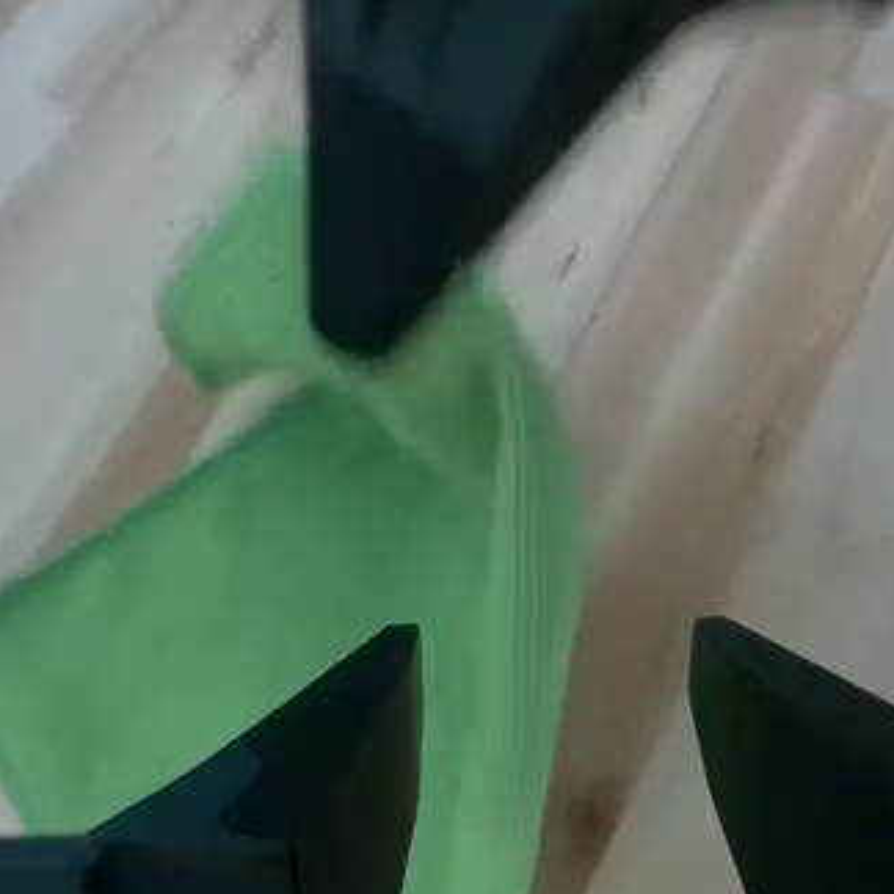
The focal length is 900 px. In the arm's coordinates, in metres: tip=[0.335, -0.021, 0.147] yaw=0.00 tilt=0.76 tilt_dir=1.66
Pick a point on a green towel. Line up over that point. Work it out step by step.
Green towel: pixel (379, 511)
Going straight down, the gripper lands at: (555, 787)
Offset right in the image ≈ -0.051 m
Offset up in the image ≈ 0.083 m
Image right, in the arm's axes = (cos(yaw), sin(yaw)) = (cos(0.00), sin(0.00)) = (1.000, 0.000)
Image up, in the arm's axes = (-sin(yaw), cos(yaw)) = (0.000, 1.000)
Move = offset right * image right + offset up * image up = -0.051 * (1.000, 0.000) + 0.083 * (0.000, 1.000) = (-0.051, 0.083) m
Goal = tip + move = (0.335, -0.021) + (-0.051, 0.083) = (0.284, 0.062) m
Length of the move = sqrt((-0.051)^2 + 0.083^2) = 0.097 m
Lined up before the move (within 0.02 m)? 0.097 >= 0.02, so no
